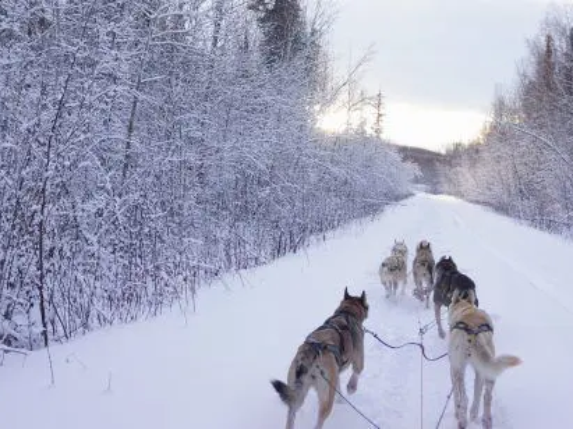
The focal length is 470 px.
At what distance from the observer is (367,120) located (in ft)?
84.9

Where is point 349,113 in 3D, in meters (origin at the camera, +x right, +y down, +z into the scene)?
(2.71, -4.27, 19.67)

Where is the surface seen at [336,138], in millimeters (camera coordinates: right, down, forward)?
(2190, -3225, 19825)

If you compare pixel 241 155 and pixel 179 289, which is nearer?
pixel 179 289

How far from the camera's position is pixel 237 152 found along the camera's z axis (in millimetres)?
10361

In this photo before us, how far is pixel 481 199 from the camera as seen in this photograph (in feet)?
143

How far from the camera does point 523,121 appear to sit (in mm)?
25248

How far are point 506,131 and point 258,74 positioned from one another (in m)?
19.2

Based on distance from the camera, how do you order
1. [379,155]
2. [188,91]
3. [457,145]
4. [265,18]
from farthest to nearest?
[457,145] > [379,155] > [265,18] > [188,91]

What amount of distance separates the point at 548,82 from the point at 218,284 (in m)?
19.5

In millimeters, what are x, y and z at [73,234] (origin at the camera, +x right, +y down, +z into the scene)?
(-2362, 226, 5473)

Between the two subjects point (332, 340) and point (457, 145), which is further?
point (457, 145)

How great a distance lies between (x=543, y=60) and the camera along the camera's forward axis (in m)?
24.4

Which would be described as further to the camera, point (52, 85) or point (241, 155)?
point (241, 155)

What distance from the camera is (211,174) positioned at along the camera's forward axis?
437 inches

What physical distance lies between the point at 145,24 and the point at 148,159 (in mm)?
2583

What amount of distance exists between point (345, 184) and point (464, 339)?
1799 cm

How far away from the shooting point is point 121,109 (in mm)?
7742

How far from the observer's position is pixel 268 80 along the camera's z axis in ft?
44.6

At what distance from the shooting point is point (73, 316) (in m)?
5.51

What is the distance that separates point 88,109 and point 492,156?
1220 inches

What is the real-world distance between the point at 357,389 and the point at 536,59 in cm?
2855

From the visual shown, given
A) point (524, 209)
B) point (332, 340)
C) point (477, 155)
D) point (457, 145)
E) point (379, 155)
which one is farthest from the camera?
point (457, 145)
